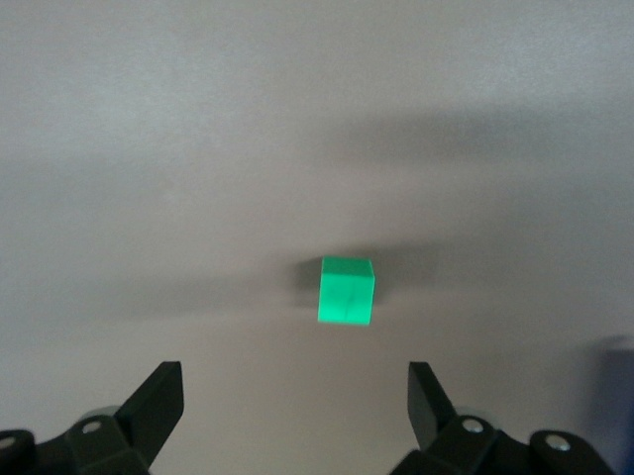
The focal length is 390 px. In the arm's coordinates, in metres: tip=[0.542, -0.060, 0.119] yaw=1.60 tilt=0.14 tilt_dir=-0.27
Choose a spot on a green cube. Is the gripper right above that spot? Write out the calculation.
Green cube: at (347, 289)
Going straight down, the gripper lands at: (312, 289)
Error right in the picture ~ 0.024 m
Error up in the picture ~ 0.013 m
Picture right, in the arm's axes = (cos(yaw), sin(yaw)) = (cos(1.60), sin(1.60)) = (-0.029, 1.000)
Picture up, in the arm's axes = (-sin(yaw), cos(yaw)) = (-1.000, -0.029)
Move = error right * picture right + error up * picture up = 0.024 * (-0.029, 1.000) + 0.013 * (-1.000, -0.029) = (-0.014, 0.024) m
Target = tip + move = (0.542, -0.060) + (-0.014, 0.024) = (0.528, -0.036) m
Distance to move = sqrt((-0.014)**2 + 0.024**2) = 0.028 m
Lined up (within 0.02 m)? 0.028 >= 0.02, so no
